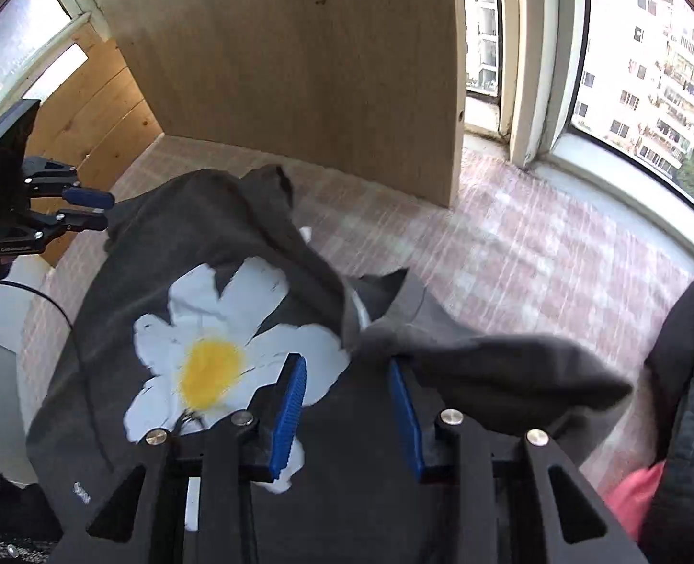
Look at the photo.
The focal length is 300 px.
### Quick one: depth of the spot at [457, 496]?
The depth is 0.047 metres.

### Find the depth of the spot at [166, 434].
Looks like 0.063 metres.

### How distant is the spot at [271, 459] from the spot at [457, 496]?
About 0.046 metres apart.

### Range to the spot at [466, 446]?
It's about 0.060 metres away.

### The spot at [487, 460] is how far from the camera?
It's about 0.055 metres away.

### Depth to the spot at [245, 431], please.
Somewhere near 0.069 metres.

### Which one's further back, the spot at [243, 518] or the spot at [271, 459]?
Probably the spot at [271, 459].

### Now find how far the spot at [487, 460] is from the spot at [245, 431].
About 0.062 metres.

